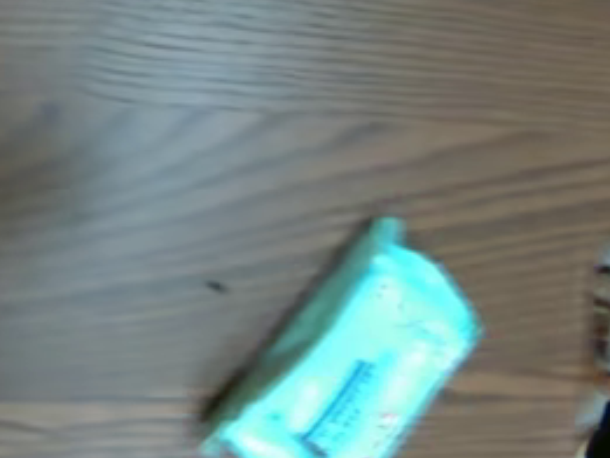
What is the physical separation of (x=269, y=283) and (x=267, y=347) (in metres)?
0.028

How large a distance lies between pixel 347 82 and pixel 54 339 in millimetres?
166

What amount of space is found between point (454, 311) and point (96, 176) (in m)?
0.171

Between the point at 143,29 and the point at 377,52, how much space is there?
0.348ft

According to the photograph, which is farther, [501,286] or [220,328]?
[501,286]

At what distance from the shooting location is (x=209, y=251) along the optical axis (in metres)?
0.324

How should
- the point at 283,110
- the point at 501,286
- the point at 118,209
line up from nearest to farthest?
the point at 118,209, the point at 283,110, the point at 501,286

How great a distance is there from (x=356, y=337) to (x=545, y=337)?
0.403 feet

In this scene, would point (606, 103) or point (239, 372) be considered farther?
point (606, 103)

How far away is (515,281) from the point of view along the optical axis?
392 millimetres

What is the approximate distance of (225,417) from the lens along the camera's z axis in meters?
0.326

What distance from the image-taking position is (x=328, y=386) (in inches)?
12.96

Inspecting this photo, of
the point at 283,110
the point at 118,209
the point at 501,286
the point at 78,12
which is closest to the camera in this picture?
the point at 78,12

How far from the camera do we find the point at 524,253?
0.391 m

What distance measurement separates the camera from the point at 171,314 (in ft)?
1.059

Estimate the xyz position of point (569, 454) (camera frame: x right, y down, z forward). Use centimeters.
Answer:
(13.7, 11.7, 42.6)

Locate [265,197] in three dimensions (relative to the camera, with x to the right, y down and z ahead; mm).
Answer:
(-18, -14, 330)

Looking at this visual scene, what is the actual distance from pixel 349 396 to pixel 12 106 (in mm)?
183

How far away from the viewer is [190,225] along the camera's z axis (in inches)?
12.56

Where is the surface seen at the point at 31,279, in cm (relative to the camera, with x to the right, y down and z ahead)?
(-11.0, 2.0, 29.6)

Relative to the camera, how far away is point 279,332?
0.344 metres

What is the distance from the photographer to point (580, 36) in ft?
1.252
